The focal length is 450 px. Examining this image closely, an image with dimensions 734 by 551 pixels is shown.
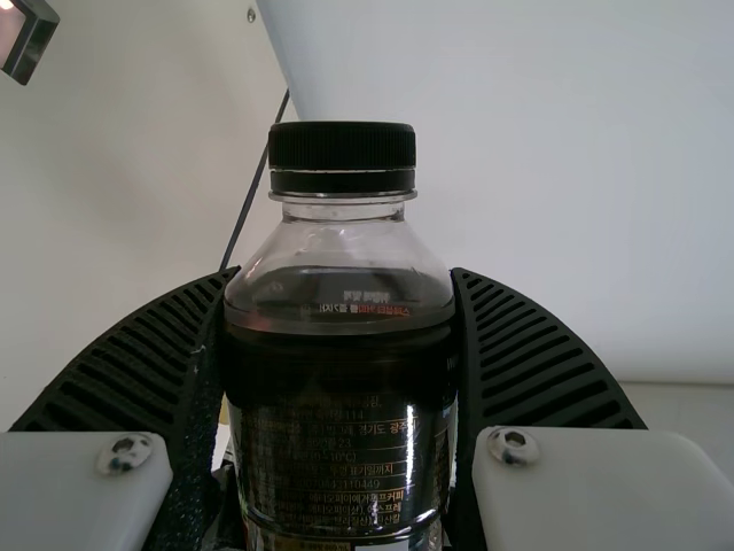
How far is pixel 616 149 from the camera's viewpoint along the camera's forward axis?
1.896 feet

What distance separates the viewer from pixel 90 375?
0.282 ft

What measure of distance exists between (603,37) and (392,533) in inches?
20.56

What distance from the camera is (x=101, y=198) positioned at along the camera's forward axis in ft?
1.146

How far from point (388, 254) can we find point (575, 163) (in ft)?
1.964

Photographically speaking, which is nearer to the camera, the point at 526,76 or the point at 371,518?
the point at 371,518

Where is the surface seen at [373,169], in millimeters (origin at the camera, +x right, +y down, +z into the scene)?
(1, -22, 100)

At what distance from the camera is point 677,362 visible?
1.028 meters

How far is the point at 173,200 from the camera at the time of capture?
44.2 centimetres

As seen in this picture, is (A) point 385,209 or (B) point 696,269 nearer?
(A) point 385,209

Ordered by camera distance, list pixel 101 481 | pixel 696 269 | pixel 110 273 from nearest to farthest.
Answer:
1. pixel 101 481
2. pixel 110 273
3. pixel 696 269

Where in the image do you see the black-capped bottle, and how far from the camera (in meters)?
(337, 403), 0.093 meters

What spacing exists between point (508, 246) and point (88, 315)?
0.655 m

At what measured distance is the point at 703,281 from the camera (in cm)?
76.5

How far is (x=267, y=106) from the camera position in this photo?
56.7 cm

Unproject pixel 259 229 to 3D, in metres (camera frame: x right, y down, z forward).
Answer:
(-0.160, -0.059, 0.670)

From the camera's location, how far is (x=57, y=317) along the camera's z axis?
347 mm

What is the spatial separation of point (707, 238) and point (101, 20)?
0.800m
